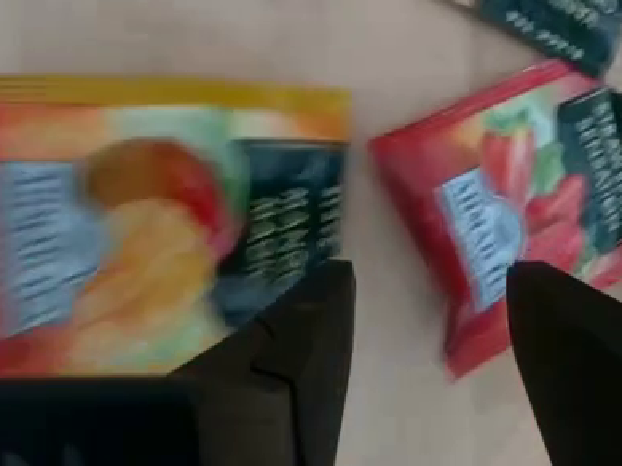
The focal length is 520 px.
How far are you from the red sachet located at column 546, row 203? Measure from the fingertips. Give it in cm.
4.0

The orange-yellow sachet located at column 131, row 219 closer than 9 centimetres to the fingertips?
yes

